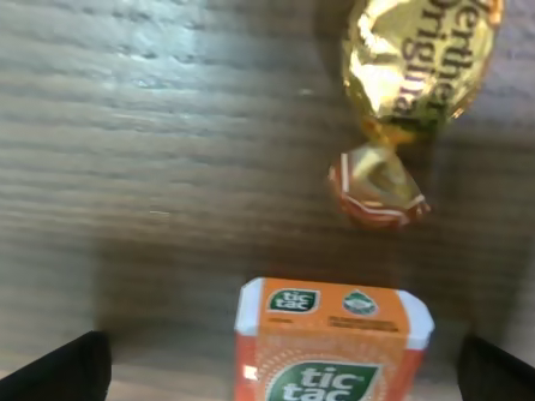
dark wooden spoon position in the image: not found
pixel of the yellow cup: no yellow cup visible
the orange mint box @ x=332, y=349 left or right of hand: right
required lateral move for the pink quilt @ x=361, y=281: not in view
